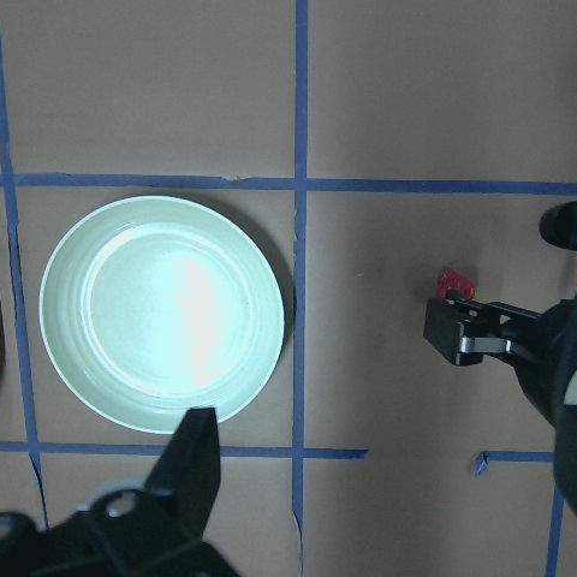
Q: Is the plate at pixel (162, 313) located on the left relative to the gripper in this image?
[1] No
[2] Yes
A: [2]
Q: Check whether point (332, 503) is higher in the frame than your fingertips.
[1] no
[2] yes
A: [1]
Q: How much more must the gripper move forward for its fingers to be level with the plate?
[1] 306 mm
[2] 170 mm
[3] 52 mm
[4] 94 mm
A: [1]
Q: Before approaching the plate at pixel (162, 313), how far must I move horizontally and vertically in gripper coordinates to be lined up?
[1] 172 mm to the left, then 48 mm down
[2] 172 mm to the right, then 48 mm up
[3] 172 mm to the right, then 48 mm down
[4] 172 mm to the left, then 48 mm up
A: [1]
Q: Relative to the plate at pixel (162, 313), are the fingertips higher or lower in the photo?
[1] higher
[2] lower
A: [2]
